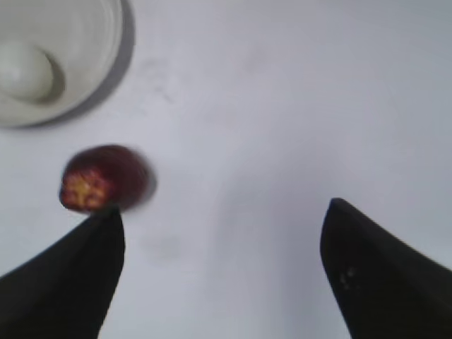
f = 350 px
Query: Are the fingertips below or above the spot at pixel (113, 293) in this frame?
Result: Above.
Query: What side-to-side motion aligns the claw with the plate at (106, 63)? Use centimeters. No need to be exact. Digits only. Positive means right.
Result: -11
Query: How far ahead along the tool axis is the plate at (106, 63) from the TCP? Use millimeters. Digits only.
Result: 252
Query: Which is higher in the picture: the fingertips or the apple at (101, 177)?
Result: The apple at (101, 177).
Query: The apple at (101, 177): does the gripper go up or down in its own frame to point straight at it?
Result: down
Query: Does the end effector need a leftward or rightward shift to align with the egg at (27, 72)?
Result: left
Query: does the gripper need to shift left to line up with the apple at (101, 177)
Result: Yes.
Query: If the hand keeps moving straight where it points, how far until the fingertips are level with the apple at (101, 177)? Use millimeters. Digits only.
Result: 160
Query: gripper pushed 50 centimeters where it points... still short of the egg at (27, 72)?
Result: No.
